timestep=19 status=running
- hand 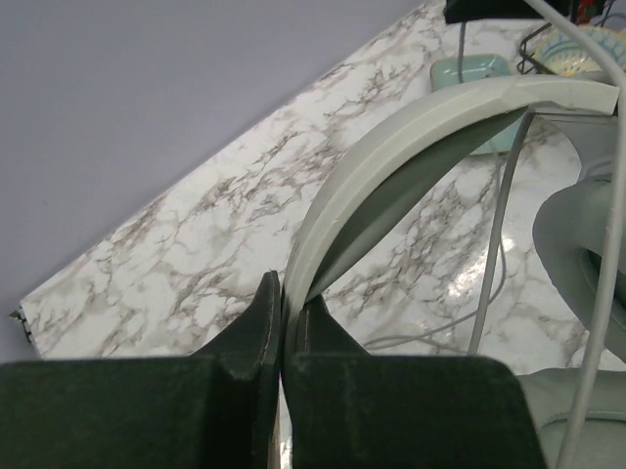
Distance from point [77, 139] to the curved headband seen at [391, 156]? 0.602m
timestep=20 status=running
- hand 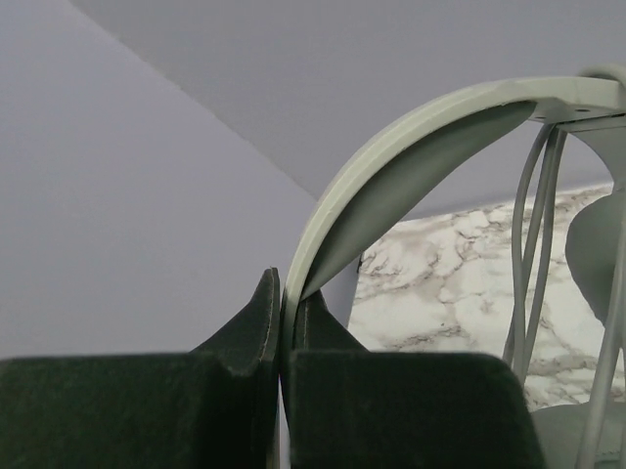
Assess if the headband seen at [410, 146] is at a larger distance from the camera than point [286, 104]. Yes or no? No
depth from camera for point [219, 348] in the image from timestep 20 0.081m
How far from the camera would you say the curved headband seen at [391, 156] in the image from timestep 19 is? 0.105m
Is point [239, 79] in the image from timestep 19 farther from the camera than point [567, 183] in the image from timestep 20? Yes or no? Yes
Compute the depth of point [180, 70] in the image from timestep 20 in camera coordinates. 0.432m
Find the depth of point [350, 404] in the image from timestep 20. 0.032m
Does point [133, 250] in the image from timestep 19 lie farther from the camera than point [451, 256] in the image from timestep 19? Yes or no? Yes
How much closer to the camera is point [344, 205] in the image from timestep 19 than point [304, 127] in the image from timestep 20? 0.358m
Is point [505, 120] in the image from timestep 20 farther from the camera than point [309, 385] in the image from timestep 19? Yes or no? Yes
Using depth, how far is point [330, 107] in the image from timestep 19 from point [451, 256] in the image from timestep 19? 0.367m
